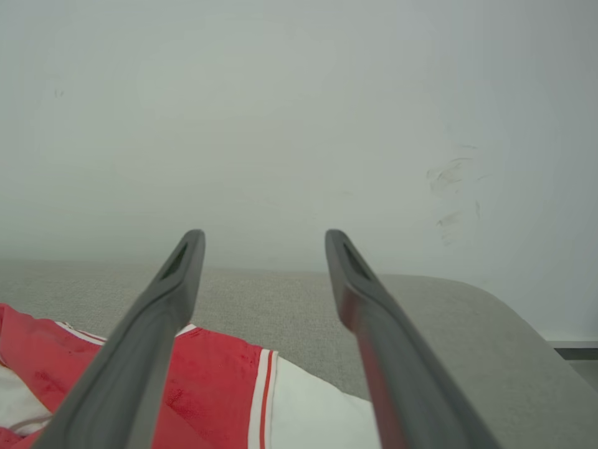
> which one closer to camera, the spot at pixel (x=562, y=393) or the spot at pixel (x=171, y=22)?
spot at pixel (x=562, y=393)
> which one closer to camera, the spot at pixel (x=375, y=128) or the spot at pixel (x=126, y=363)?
spot at pixel (x=126, y=363)
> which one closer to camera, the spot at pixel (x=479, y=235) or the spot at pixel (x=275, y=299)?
spot at pixel (x=275, y=299)
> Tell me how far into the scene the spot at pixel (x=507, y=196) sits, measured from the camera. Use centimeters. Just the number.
61.9
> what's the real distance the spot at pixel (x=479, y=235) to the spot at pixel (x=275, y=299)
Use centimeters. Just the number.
47.7
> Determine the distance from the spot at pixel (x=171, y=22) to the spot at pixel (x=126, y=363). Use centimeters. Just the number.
57.6
